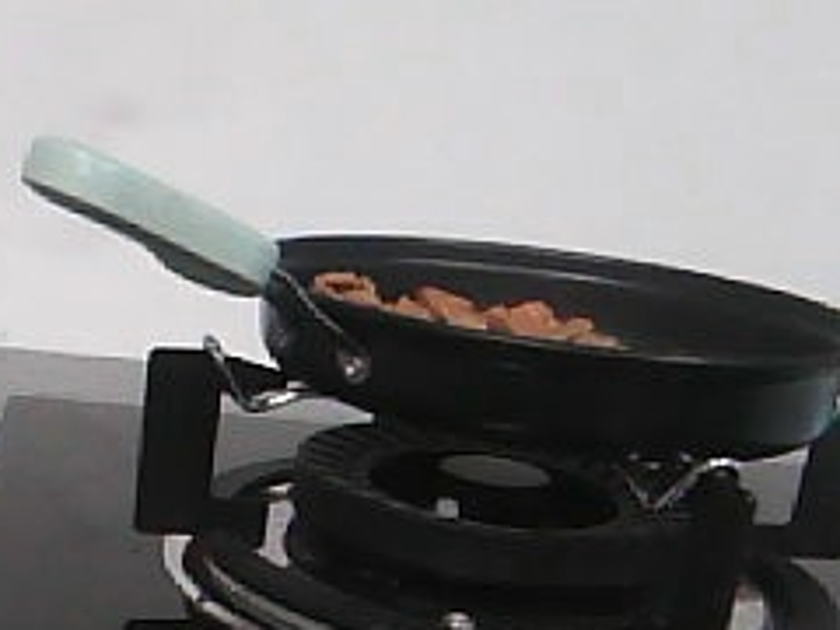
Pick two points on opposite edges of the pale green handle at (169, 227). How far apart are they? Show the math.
Real size ≈ 6.2 cm
Edge pixels: (29, 149), (267, 281)
Size in pixels = √((267 - 29)² + (281 - 149)²) = 272 px
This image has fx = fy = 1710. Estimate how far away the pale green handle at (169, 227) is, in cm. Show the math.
Distance = focal length · real size / size in pixels = 1710 · 6.2 / 272 = 39.0 cm
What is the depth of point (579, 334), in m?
0.487
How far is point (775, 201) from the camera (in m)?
0.721
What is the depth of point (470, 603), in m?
0.423
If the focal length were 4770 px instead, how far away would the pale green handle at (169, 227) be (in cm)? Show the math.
Distance = focal length · real size / size in pixels = 4770 · 6.2 / 272 = 108.7 cm
